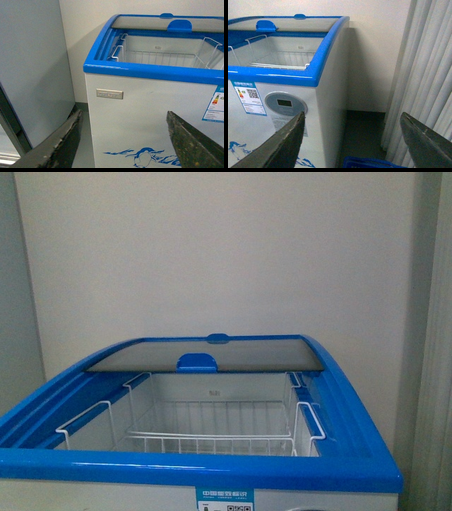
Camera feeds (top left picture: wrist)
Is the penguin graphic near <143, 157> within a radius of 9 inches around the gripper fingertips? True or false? False.
